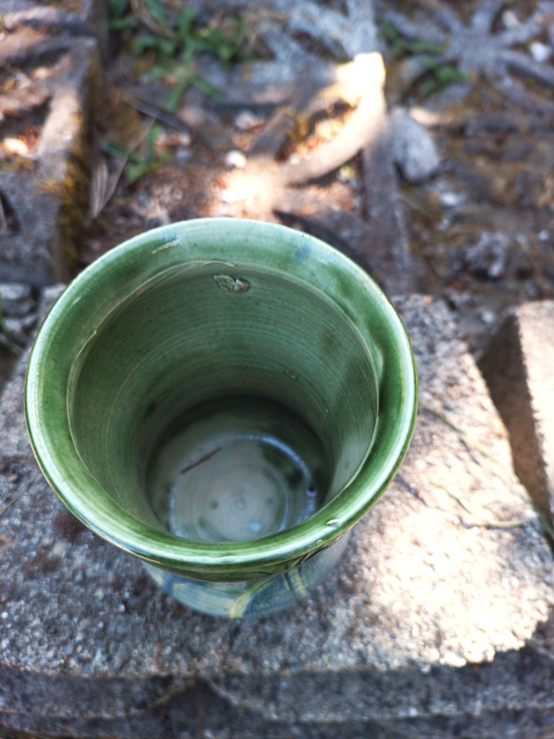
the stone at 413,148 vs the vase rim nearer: The vase rim
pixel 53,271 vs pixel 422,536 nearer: Pixel 422,536
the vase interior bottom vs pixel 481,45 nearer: The vase interior bottom
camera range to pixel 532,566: 274 mm
